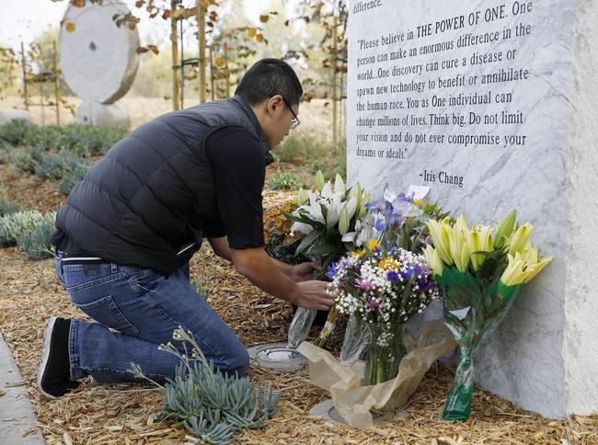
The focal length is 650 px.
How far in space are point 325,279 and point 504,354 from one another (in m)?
1.06

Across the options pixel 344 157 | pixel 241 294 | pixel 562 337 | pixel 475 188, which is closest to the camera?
pixel 562 337

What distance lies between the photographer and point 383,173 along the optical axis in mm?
3727

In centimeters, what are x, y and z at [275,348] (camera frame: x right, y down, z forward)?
(-13, 71, 361)

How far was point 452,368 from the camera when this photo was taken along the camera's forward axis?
3160 millimetres

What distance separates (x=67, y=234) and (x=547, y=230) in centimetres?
212

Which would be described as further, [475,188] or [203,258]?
[203,258]

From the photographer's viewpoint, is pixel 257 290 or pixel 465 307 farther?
pixel 257 290

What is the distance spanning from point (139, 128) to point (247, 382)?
1314 mm

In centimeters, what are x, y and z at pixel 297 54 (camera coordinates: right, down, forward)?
(-2, -254, 977)

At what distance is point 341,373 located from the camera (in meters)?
2.73

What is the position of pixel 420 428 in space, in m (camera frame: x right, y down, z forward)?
(0.48, 0.81, 2.53)

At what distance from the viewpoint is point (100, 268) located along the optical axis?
115 inches

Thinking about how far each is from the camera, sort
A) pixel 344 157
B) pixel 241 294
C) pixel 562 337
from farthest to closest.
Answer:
pixel 344 157, pixel 241 294, pixel 562 337

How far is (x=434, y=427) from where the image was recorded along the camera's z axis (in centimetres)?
254

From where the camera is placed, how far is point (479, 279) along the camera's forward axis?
2.51 metres

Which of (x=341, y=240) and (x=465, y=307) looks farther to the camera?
(x=341, y=240)

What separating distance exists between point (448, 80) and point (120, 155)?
5.22 ft

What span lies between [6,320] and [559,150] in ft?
11.7

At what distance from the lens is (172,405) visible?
253 cm

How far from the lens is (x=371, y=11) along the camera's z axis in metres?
3.71

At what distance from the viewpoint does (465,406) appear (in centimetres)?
259

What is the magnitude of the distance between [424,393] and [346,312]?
0.59m
